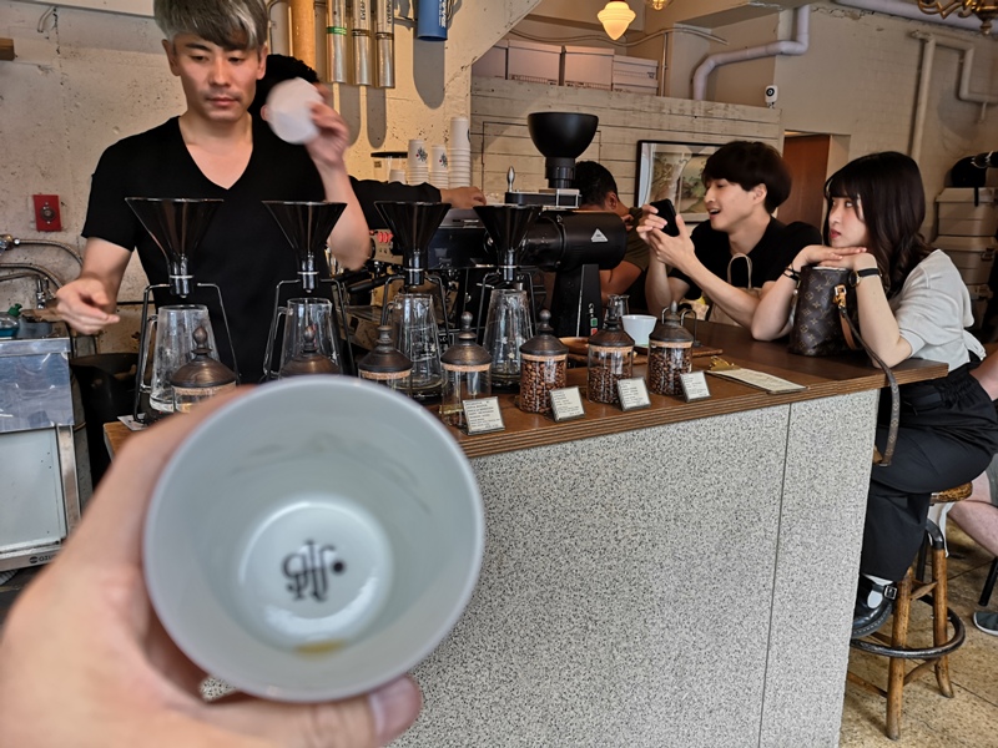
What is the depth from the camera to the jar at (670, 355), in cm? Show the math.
Edges: (675, 302), (666, 395)
Actual span across the view ≈ 16.8 cm
Span in the image = sqrt((675 - 666)^2 + (395 - 302)^2) = 93 px
Focal length ≈ 780 px
Distance = focal length * actual span / span in the image = 780 * 16.8 / 93 = 140.9 cm
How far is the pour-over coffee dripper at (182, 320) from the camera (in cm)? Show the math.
Edges: (176, 198), (185, 411)
Actual span across the view ≈ 32.8 cm
Span in the image = sqrt((185 - 176)^2 + (411 - 198)^2) = 213 px
Distance = focal length * actual span / span in the image = 780 * 32.8 / 213 = 120.1 cm
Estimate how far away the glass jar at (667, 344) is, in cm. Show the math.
Edges: (673, 302), (668, 396)
Actual span across the view ≈ 16.9 cm
Span in the image = sqrt((673 - 668)^2 + (396 - 302)^2) = 94 px
Distance = focal length * actual span / span in the image = 780 * 16.9 / 94 = 140.2 cm
